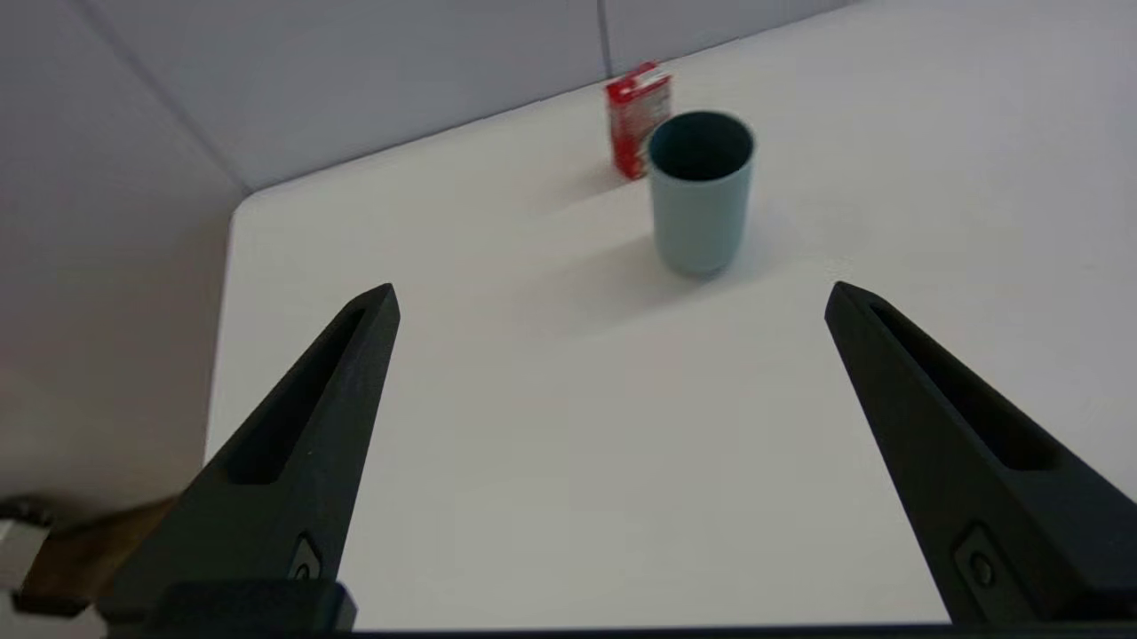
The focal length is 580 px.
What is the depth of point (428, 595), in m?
0.35
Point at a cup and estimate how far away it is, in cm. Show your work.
Position in the image: (700, 145)
Opposite edges: (682, 274), (707, 112)
Size in pixels = √((707 - 682)² + (274 - 112)²) = 164 px
Physical size ≈ 11.6 cm
Depth = focal length × physical size / size in pixels = 580 × 11.6 / 164 = 41.0 cm
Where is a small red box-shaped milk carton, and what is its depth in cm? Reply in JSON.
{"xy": [637, 91], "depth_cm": 44.3}
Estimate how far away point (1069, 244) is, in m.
0.40
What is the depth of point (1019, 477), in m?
0.07
